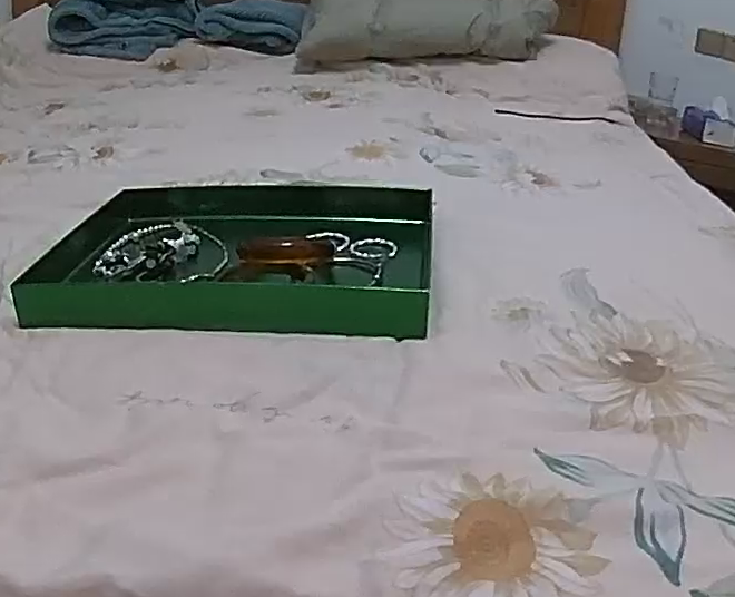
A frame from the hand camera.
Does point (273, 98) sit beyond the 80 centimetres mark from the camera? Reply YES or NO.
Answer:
YES
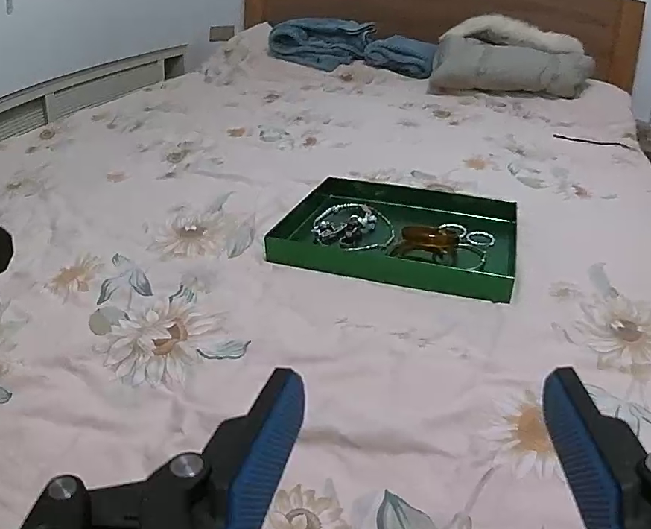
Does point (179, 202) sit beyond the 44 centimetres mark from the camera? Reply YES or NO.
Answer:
YES
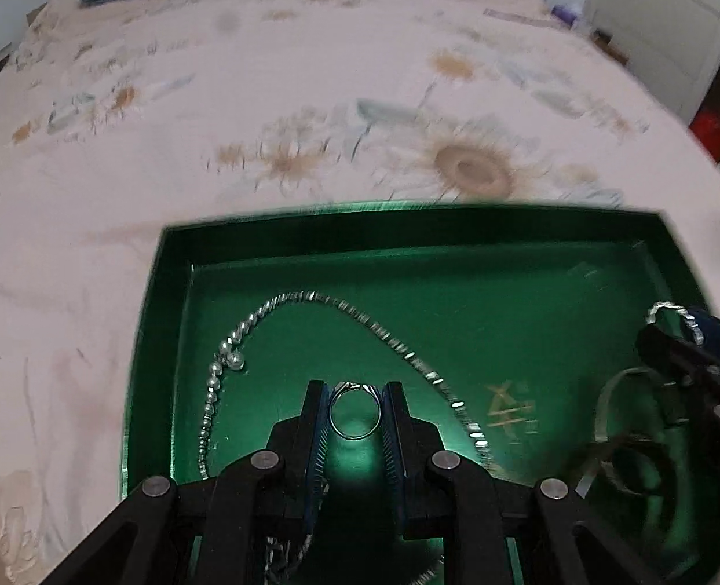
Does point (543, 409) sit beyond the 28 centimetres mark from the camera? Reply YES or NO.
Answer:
NO
